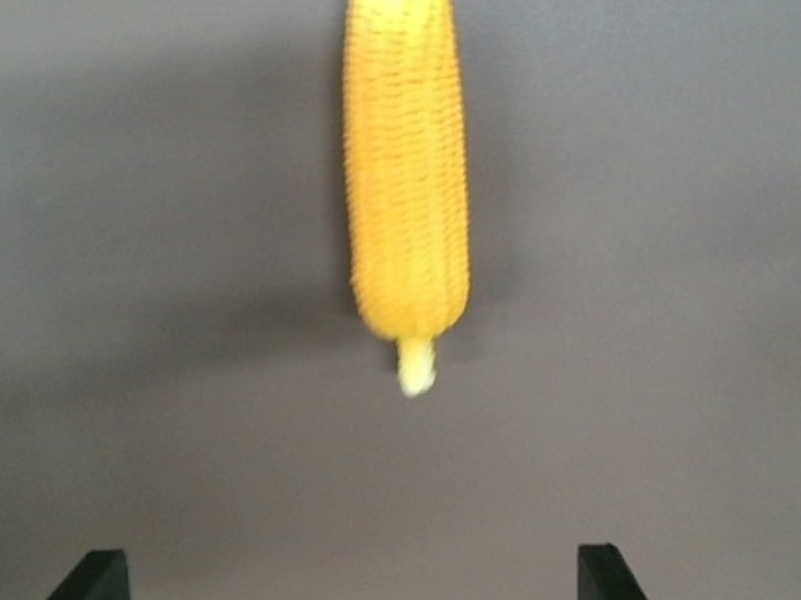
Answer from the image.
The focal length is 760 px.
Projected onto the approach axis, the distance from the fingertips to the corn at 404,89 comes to 13.4 cm.
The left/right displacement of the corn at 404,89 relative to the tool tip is 1.1 cm to the right.
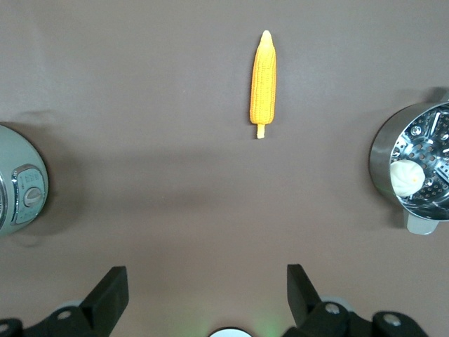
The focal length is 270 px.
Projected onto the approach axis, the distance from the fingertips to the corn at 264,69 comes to 38.7 cm.
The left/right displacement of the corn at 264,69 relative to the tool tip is 8.8 cm to the right.
